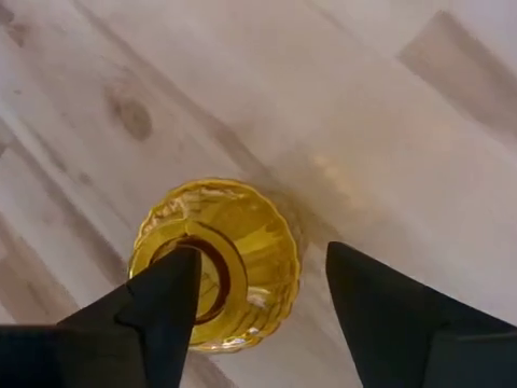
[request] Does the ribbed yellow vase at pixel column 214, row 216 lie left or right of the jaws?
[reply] left
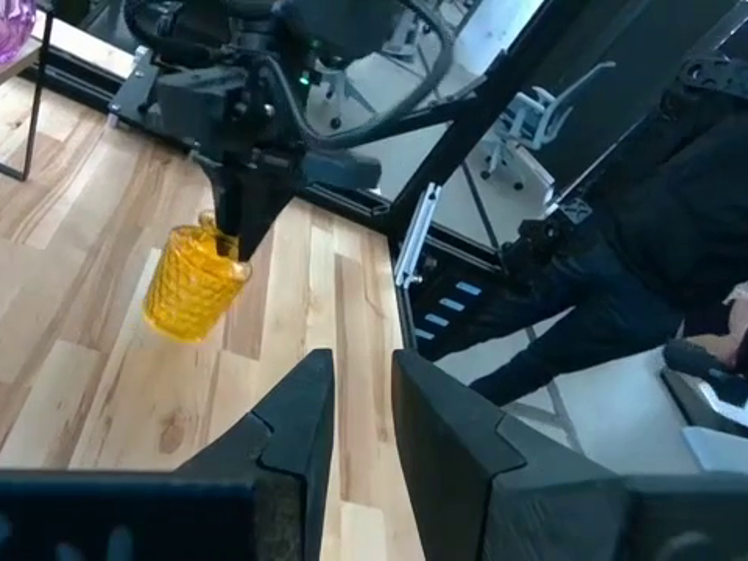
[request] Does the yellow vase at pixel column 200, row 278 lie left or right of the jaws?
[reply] left
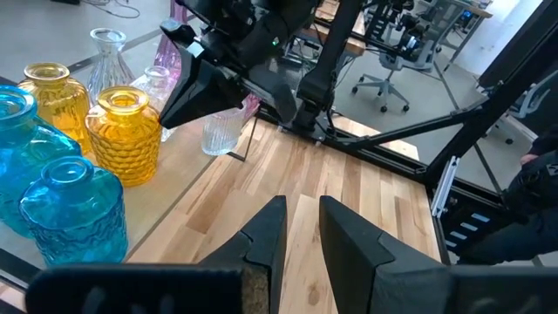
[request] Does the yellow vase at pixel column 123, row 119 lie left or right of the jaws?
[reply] left
